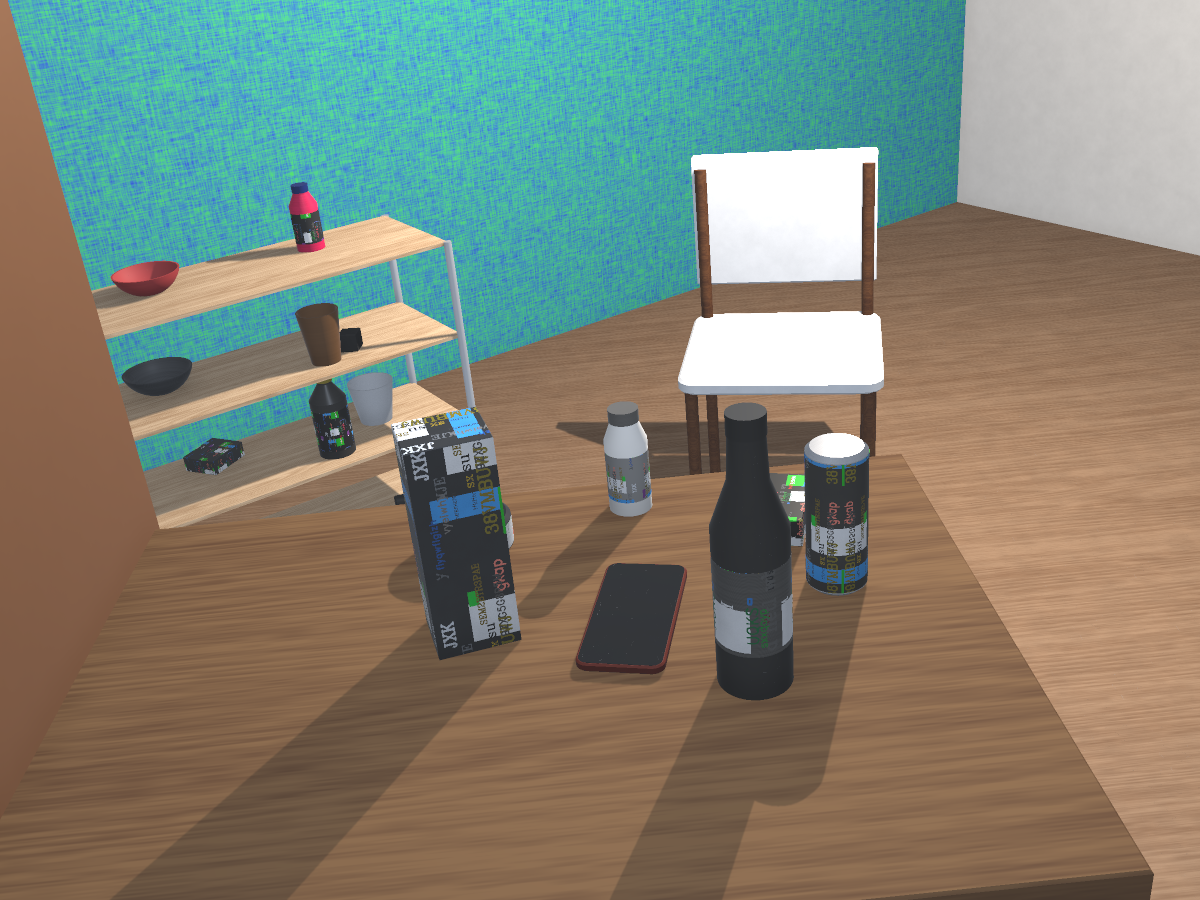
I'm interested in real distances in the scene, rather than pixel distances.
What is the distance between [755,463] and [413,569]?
419mm

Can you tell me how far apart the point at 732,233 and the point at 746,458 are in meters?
2.101

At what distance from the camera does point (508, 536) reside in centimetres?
116.5

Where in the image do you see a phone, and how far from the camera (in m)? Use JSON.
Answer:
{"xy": [633, 619], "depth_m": 1.041}

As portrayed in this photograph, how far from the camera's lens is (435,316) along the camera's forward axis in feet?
12.932

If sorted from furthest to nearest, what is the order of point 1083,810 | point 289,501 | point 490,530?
point 289,501
point 490,530
point 1083,810

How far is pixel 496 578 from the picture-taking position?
100.9cm

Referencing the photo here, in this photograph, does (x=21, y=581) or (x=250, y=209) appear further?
(x=250, y=209)

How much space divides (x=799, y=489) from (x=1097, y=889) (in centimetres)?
48.5

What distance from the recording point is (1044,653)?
2.458 meters

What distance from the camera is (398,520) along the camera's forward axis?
124.6 centimetres

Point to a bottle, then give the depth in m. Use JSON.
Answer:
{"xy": [751, 566], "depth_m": 0.890}

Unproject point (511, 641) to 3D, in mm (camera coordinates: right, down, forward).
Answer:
(-75, 161, 1039)

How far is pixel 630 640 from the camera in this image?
1.014 m

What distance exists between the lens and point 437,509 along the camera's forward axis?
96.7 centimetres

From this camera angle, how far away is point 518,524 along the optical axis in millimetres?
1218

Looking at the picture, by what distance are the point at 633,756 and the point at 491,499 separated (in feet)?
0.750

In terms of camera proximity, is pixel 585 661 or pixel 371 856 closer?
pixel 371 856

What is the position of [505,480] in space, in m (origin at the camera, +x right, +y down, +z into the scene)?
(-0.254, 0.082, 3.318)
